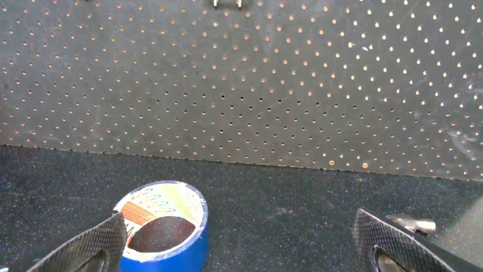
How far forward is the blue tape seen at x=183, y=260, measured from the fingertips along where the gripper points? 5.5 cm
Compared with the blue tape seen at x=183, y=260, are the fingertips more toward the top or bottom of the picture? Top
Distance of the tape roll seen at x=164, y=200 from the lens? 27.1 cm
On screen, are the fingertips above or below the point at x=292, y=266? Above
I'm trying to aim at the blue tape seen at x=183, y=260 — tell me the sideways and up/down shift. Left: 4.7 cm, then down: 10.8 cm
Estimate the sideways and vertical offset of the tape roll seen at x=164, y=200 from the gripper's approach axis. Left: 8.5 cm, then down: 11.4 cm
